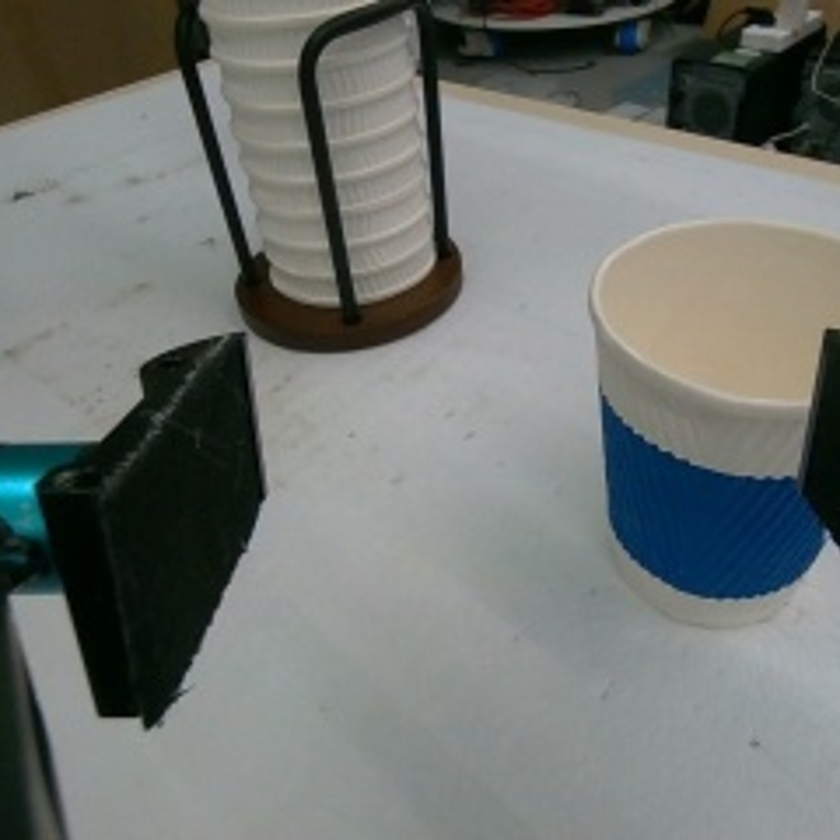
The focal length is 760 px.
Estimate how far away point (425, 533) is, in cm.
24.7
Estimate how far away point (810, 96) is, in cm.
156.2
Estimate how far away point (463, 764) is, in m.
0.189
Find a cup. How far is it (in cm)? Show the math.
Pixel: (722, 295)
Endpoints: (620, 568), (808, 232)
Span in the image = √((808 - 620)² + (568 - 232)²) = 385 px
Physical span ≈ 10.5 cm
Distance = focal length × physical span / span in the image = 760 × 10.5 / 385 = 20.7 cm
